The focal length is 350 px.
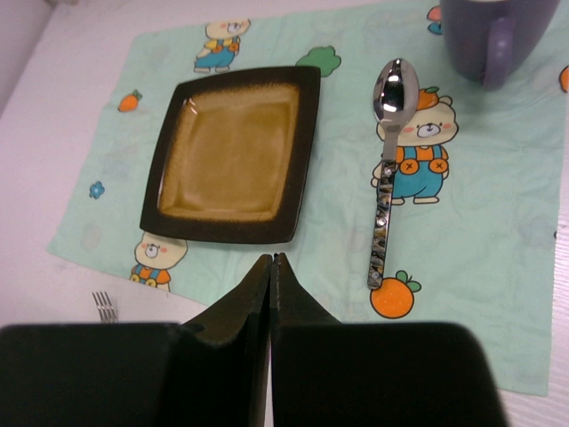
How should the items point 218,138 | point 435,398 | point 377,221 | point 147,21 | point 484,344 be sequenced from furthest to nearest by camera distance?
1. point 147,21
2. point 218,138
3. point 377,221
4. point 484,344
5. point 435,398

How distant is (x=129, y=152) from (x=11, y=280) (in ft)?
0.824

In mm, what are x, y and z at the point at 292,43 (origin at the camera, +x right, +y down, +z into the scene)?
(7, -205, 415)

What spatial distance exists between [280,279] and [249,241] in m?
0.227

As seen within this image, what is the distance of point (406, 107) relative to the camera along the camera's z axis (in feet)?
1.051

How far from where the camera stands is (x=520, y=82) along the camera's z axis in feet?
0.982

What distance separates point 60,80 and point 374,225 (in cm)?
60.1

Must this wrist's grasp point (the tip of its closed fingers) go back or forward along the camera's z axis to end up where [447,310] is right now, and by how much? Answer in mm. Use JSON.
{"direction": "forward", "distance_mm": 122}

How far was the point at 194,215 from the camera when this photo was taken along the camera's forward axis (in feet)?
1.247

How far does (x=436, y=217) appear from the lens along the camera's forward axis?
11.54 inches

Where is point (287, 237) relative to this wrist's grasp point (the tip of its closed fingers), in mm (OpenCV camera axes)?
(7, 1, 171)

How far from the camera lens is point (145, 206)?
0.401 meters

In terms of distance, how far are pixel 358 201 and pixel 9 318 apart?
488mm

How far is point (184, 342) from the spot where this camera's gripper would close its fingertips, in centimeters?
11.5

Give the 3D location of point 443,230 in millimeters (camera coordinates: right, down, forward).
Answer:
(129, 12, 288)

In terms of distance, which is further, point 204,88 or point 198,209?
point 204,88

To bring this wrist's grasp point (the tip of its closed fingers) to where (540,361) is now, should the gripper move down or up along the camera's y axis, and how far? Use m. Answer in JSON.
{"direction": "down", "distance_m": 0.081}

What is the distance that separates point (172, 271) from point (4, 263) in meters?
0.313

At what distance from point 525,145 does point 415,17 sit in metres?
0.177

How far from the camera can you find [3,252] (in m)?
0.518

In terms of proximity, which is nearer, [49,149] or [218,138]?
[218,138]

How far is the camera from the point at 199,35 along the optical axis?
0.487m

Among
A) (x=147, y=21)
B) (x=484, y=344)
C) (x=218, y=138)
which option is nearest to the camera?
(x=484, y=344)

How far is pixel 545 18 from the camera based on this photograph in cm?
24.5

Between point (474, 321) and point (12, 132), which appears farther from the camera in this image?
point (12, 132)

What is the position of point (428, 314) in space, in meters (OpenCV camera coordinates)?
(0.112, 0.077, 0.275)

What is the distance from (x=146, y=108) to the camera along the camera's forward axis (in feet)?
1.593
